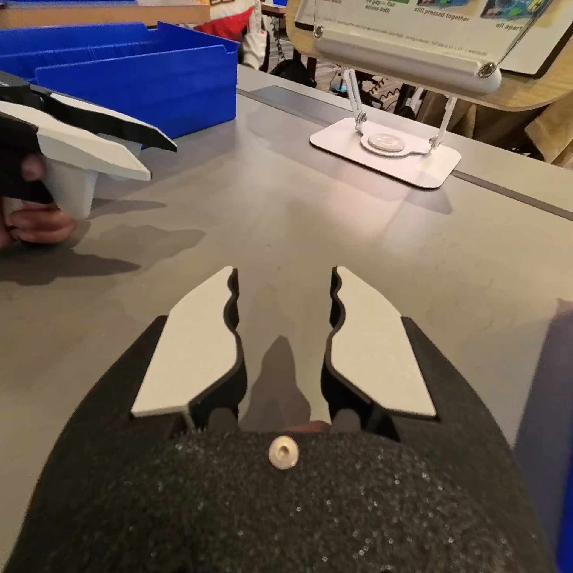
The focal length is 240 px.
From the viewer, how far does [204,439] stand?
51 millimetres

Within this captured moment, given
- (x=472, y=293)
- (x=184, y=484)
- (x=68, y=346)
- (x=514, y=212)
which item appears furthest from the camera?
(x=514, y=212)

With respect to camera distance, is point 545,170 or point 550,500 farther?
point 545,170

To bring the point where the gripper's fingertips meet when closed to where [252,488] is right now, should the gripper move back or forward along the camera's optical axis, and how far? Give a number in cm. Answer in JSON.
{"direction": "back", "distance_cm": 9.9}

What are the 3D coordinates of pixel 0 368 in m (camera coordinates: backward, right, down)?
(-0.165, -0.196, 0.056)

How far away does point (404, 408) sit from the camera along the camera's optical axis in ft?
0.20

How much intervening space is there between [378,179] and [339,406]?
359 millimetres

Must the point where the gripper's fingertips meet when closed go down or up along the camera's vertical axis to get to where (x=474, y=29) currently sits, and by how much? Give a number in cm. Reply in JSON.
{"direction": "up", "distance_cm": 24.0}

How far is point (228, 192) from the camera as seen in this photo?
308 mm

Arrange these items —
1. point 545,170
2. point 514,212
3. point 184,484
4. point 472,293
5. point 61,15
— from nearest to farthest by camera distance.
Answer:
point 184,484 < point 472,293 < point 514,212 < point 545,170 < point 61,15

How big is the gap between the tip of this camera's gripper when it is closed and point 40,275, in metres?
0.23

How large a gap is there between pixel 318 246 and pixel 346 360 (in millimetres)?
196

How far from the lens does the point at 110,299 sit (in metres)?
0.20

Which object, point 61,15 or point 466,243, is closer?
point 466,243

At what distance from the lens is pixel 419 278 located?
24.0 cm

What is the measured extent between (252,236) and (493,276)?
0.26 meters

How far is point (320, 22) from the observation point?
29.8 centimetres

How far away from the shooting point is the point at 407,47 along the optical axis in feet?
0.81

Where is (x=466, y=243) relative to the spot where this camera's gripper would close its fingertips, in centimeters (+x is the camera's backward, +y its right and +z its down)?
(-13.3, 20.8, -4.0)

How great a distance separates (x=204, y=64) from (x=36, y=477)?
48.2cm

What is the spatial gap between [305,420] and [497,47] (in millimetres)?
372

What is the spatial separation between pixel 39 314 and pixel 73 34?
0.47m

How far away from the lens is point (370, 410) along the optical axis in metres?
0.06

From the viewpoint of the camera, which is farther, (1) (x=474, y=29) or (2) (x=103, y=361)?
(1) (x=474, y=29)

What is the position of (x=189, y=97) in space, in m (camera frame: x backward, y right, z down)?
(-0.364, -0.147, -0.286)

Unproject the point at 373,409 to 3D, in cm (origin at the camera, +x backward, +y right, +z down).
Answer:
(-6.3, 2.3, 3.2)

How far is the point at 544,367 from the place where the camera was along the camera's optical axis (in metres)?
0.19
